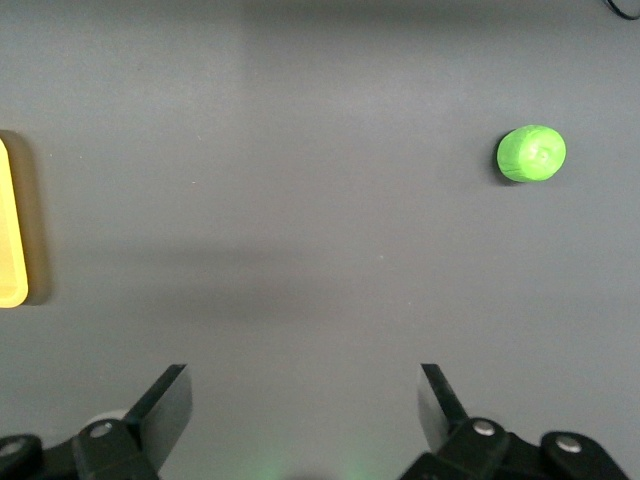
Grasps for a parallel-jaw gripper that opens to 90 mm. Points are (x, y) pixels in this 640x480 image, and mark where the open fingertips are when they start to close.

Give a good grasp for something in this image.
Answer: [[524, 188], [536, 117]]

